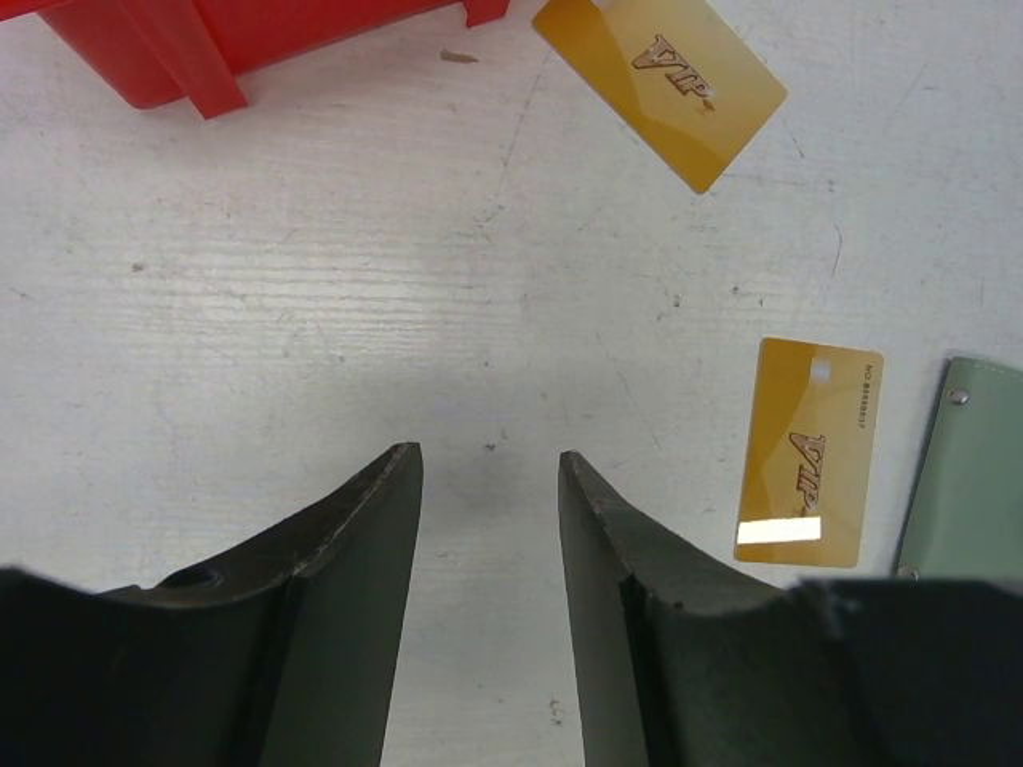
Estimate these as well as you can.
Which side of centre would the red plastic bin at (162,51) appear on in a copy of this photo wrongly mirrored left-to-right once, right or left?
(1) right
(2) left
1
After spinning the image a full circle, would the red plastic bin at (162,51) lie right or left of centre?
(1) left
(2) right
1
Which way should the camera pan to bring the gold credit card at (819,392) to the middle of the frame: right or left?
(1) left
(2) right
2
